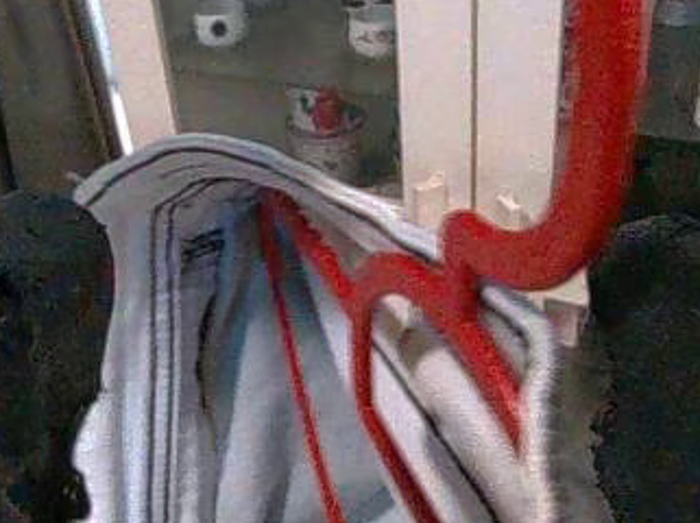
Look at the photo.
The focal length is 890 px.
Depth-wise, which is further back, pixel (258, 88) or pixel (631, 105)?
Pixel (258, 88) is more distant.
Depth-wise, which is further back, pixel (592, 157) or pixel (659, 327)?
Pixel (659, 327) is more distant.
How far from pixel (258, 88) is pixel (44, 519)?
approx 79.1cm
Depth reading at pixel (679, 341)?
8.5cm, roughly.
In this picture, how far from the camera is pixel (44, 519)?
Roughly 7.4cm.
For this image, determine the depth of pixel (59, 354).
The depth is 8.1cm.
